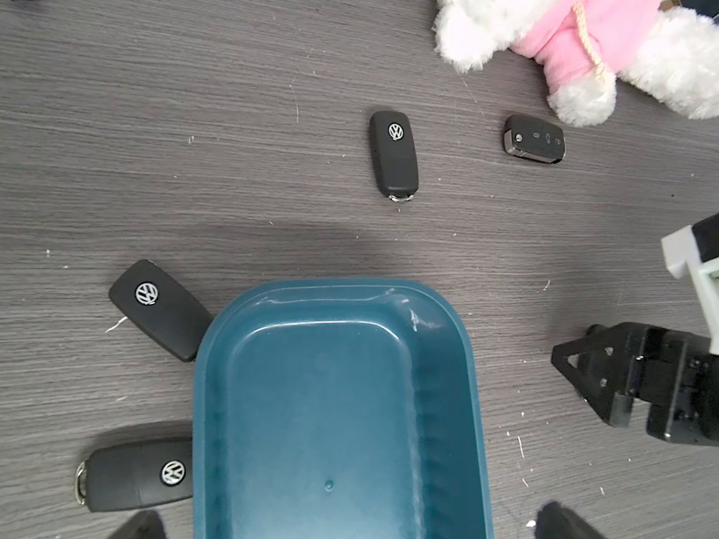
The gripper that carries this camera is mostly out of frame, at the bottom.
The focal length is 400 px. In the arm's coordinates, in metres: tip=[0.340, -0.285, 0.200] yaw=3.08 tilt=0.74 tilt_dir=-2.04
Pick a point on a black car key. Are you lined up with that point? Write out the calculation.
Black car key: at (156, 303)
Going straight down, the gripper lands at: (252, 447)
Gap right in the image ≈ -0.064 m
Gap up in the image ≈ 0.084 m
Image right, in the arm's axes = (cos(yaw), sin(yaw)) = (cos(3.08), sin(3.08)) = (-0.998, 0.062)
Image up, in the arm's axes = (-sin(yaw), cos(yaw)) = (-0.062, -0.998)
Move = gap right * image right + gap up * image up = -0.064 * (-0.998, 0.062) + 0.084 * (-0.062, -0.998) = (0.059, -0.088) m
Target = tip + move = (0.340, -0.285) + (0.059, -0.088) = (0.399, -0.373) m
Length of the move = sqrt(0.059^2 + (-0.088)^2) = 0.106 m
Lined up (within 0.02 m)? 0.106 >= 0.02, so no
